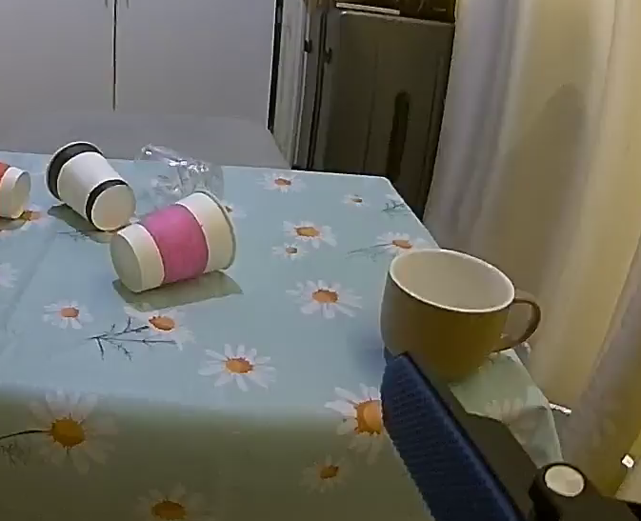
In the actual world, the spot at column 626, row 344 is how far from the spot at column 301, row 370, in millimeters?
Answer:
Around 624 millimeters.
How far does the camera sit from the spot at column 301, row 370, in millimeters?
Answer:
It's 421 millimeters away.
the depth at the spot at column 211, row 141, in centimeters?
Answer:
103.7 centimeters.
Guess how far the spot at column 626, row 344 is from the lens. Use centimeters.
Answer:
About 80.4 centimeters from the camera.
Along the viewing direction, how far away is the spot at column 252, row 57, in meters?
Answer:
It's 1.752 meters away.
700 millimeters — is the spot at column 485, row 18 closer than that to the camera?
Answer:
Nope
